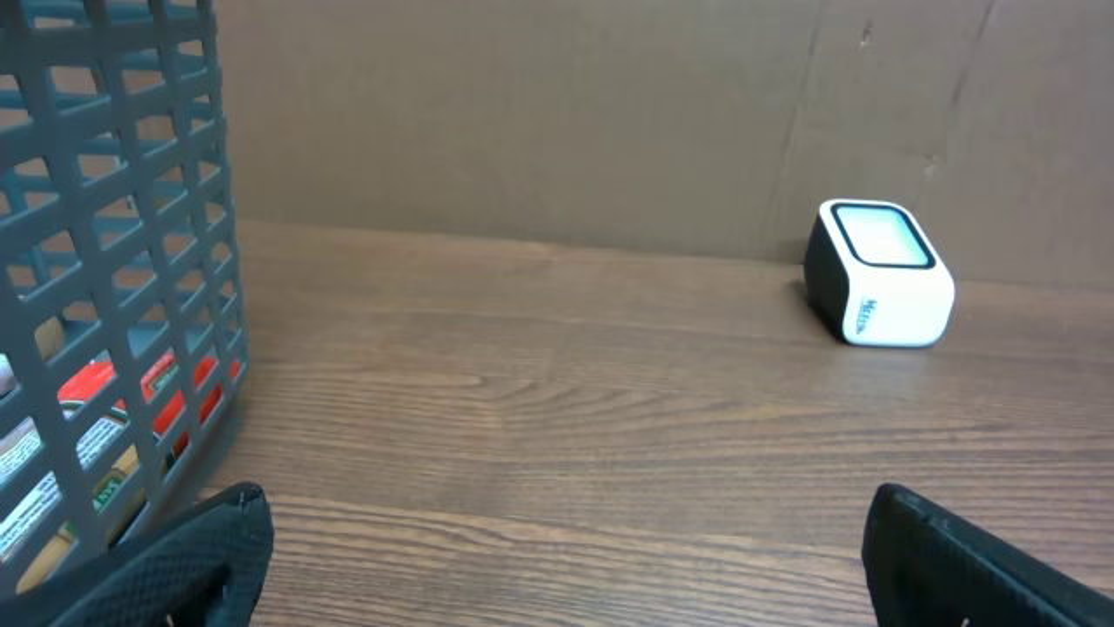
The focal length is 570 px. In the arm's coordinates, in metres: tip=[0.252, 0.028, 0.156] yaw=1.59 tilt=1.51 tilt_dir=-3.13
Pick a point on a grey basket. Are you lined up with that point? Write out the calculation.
Grey basket: at (75, 185)
Going straight down, the gripper lands: below the image
Error right in the image ≈ -0.149 m
Error up in the image ≈ 0.103 m
Image right, in the arm's axes = (cos(yaw), sin(yaw)) = (cos(1.59), sin(1.59)) = (-0.019, 1.000)
Image up, in the arm's axes = (-sin(yaw), cos(yaw)) = (-1.000, -0.019)
Move = error right * image right + error up * image up = -0.149 * (-0.019, 1.000) + 0.103 * (-1.000, -0.019) = (-0.100, -0.151) m
New position = tip + move = (0.252, 0.028) + (-0.100, -0.151) = (0.152, -0.123) m
Length of the move = sqrt((-0.100)^2 + (-0.151)^2) = 0.181 m
Lined up (within 0.02 m)? 0.181 >= 0.02, so no
